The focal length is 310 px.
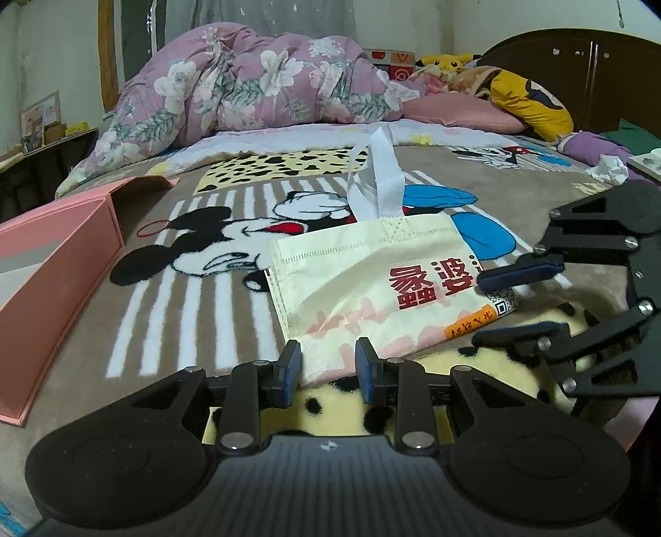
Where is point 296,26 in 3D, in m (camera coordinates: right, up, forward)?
(-0.190, 1.471, 1.382)

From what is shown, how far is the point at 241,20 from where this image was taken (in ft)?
4.211

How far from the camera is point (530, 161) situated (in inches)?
21.02

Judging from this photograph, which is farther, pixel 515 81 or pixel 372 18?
pixel 372 18

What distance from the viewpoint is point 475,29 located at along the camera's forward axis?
129.8 centimetres

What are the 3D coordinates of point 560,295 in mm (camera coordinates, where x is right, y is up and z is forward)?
(177, -15, 187)

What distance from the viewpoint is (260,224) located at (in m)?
0.293

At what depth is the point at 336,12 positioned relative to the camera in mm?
1379

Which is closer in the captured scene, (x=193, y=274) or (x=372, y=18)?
(x=193, y=274)

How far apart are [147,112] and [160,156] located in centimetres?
16.7

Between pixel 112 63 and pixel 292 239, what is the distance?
2.130 m

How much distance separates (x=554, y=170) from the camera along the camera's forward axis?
48.0 centimetres

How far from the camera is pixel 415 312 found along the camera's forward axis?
18.4cm

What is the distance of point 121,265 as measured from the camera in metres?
0.245

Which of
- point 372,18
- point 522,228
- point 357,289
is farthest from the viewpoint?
point 372,18

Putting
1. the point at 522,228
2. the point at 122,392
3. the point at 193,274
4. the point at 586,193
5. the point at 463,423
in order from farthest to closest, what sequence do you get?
the point at 586,193
the point at 522,228
the point at 193,274
the point at 122,392
the point at 463,423

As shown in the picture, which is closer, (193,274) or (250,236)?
(193,274)

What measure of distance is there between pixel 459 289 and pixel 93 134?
7.125ft

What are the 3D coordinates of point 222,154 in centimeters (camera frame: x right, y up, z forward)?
(-21.0, 24.2, 55.9)

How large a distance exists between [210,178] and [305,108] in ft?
2.080

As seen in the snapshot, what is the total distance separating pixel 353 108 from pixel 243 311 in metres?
0.989

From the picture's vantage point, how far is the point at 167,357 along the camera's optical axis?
0.513ft

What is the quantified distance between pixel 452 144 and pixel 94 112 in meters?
2.053
